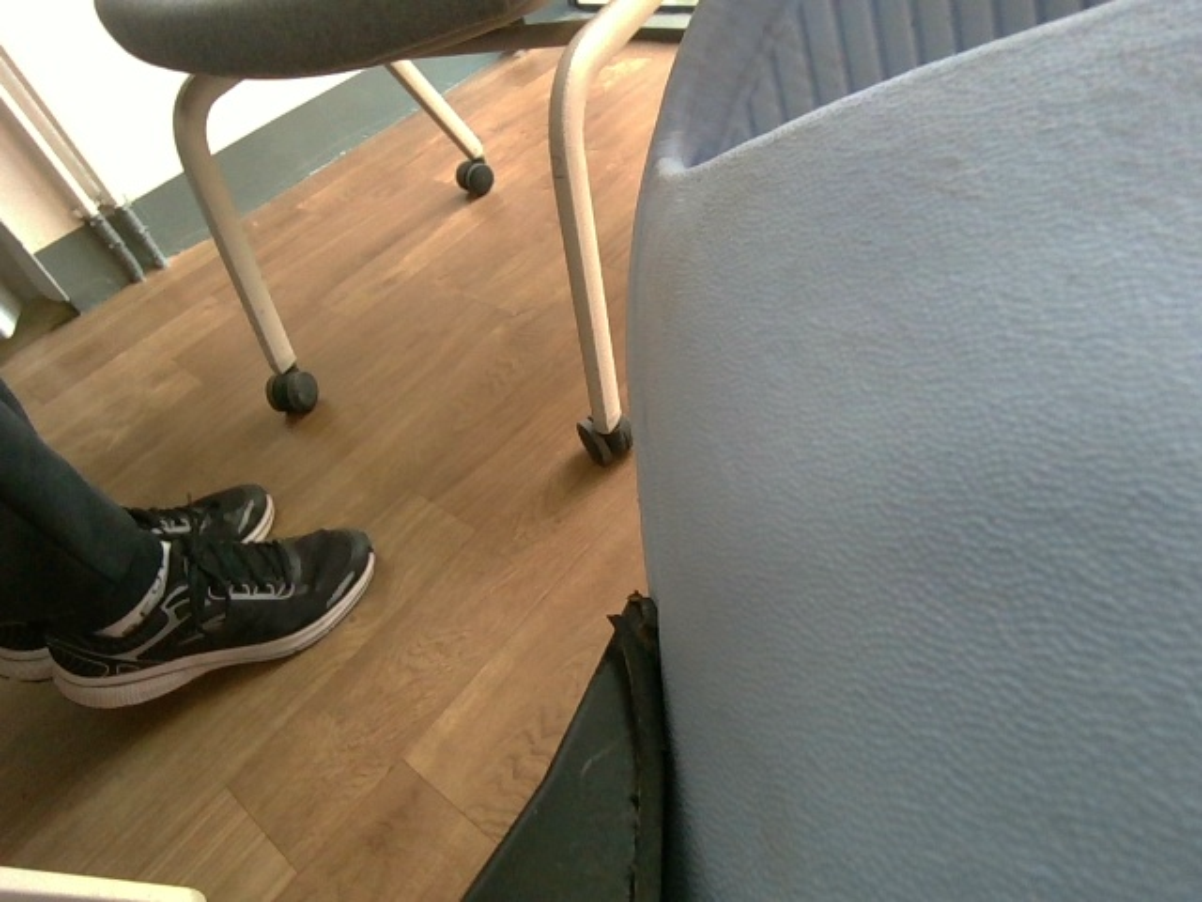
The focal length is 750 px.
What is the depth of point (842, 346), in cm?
6.3
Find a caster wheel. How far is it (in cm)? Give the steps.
Pixel: (290, 389)
Edge pixels: (267, 389), (318, 389)
Size in the image = 318 − 267 = 51 px
True size ≈ 5.6 cm
Depth = focal length × true size ÷ size in the image = 750 × 5.6 ÷ 51 = 82.4 cm
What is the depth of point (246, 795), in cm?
60.1
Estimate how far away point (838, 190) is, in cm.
6.4
